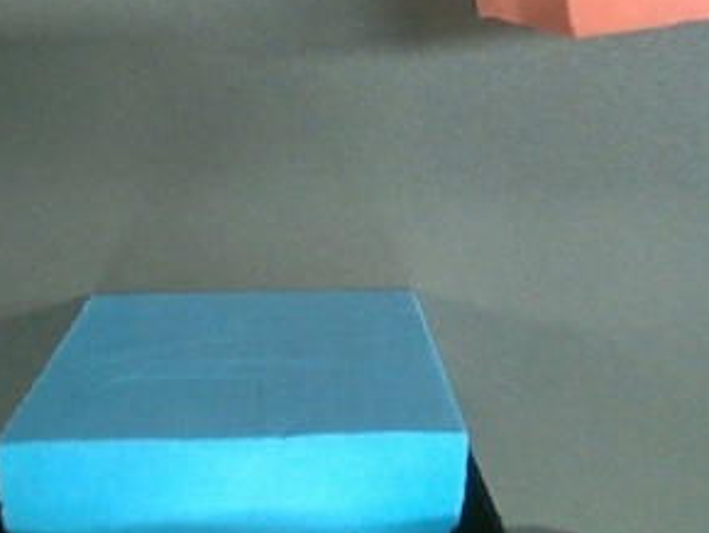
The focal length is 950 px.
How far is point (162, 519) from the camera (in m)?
0.121
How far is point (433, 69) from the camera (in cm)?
17.1
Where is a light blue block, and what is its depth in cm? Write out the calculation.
Position in the image: (233, 473)
Opposite edges: (3, 501), (460, 501)
Size in the image = 460 - 3 = 457 px
Actual size ~ 5.9 cm
Depth = focal length * actual size / size in the image = 950 * 5.9 / 457 = 12.3 cm
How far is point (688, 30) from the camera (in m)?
0.172
